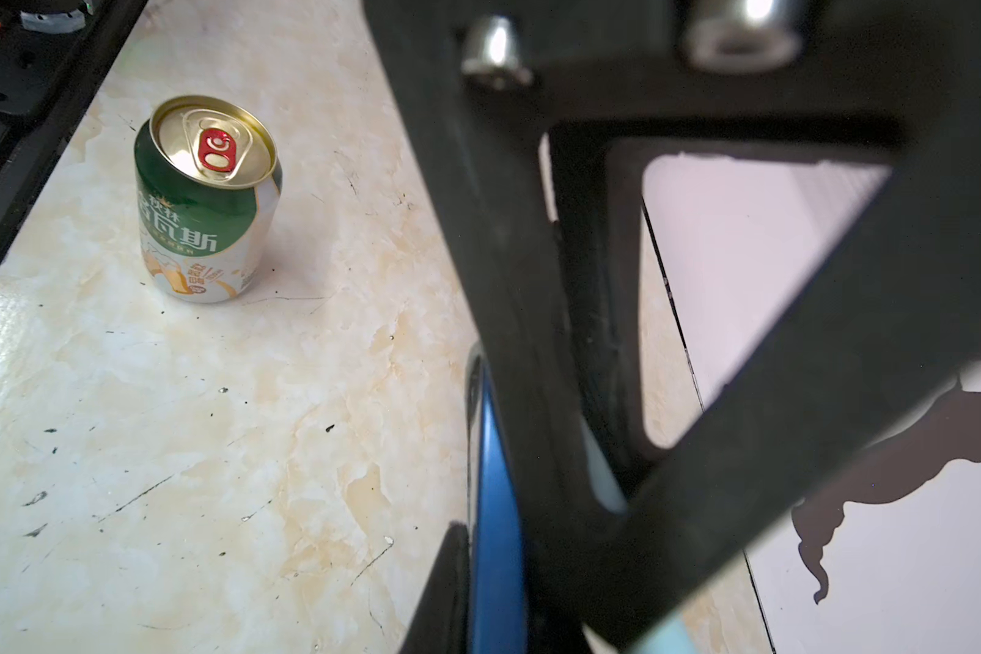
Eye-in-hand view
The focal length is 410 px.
the green can at pixel (206, 153) actual length	12 cm.
